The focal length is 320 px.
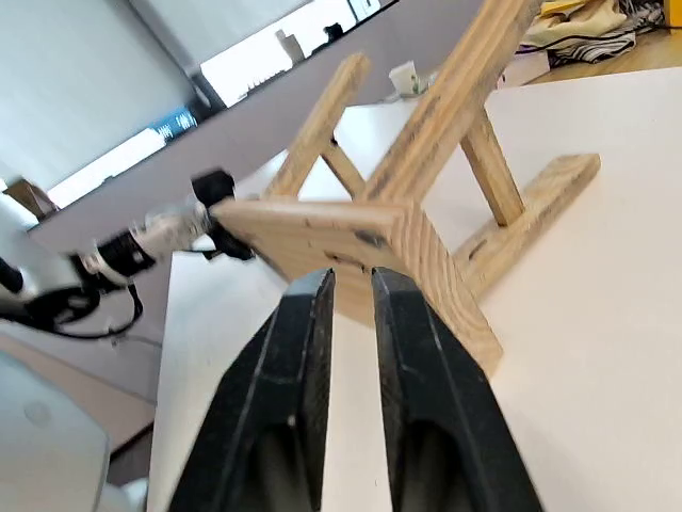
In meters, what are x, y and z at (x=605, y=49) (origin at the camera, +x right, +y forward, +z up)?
(0.398, 0.492, 0.334)

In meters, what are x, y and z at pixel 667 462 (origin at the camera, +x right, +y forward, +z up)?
(0.147, 0.144, -0.091)

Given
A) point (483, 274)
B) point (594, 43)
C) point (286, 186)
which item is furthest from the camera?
point (594, 43)

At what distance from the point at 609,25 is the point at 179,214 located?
70.7cm

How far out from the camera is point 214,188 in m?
0.409

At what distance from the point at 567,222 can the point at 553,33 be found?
17.67 inches

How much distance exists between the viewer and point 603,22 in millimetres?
495

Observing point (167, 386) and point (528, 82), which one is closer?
point (167, 386)

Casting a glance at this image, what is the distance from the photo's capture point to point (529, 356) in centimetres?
21.3

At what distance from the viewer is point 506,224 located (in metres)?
0.275

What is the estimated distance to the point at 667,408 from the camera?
15.8 cm

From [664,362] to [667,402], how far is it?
2.4 centimetres

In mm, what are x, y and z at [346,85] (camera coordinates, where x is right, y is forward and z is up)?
(-2, 340, 188)

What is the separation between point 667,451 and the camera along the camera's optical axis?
147 millimetres

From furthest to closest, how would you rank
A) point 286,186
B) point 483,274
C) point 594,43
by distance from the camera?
1. point 594,43
2. point 286,186
3. point 483,274

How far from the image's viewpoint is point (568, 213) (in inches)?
11.18

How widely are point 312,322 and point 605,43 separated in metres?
0.689

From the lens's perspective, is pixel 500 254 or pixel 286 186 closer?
pixel 500 254

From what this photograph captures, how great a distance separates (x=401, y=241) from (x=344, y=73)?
0.280 meters

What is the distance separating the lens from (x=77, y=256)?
412 millimetres

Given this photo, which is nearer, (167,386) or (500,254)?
(500,254)

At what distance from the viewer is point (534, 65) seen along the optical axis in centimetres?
56.1

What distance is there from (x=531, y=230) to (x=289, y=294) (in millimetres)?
245
